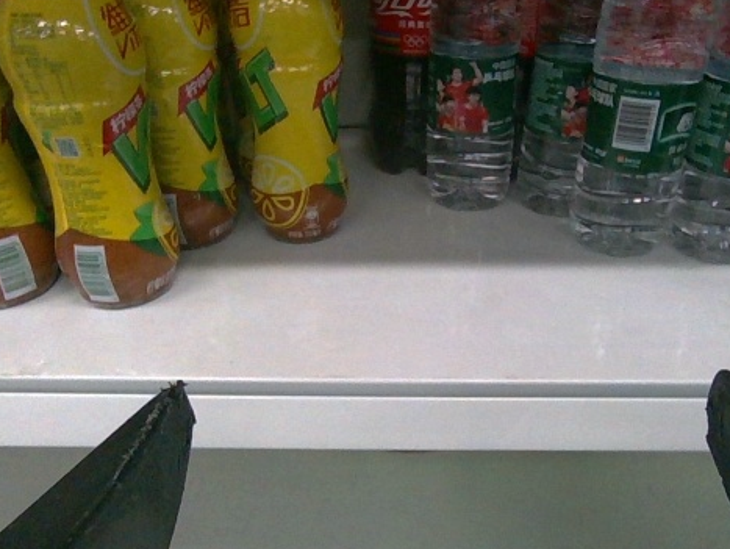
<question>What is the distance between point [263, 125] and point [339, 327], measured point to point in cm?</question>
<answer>13.8 cm</answer>
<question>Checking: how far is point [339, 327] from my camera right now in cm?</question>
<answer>35.3 cm</answer>
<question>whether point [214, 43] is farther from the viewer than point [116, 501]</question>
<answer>yes</answer>
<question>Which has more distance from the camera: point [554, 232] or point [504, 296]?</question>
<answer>point [554, 232]</answer>
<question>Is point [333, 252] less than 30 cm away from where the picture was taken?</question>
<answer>no</answer>
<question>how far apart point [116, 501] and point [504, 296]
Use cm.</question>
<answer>32.2 cm</answer>
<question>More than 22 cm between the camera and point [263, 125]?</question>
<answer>yes</answer>
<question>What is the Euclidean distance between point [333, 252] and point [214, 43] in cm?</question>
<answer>15.0 cm</answer>
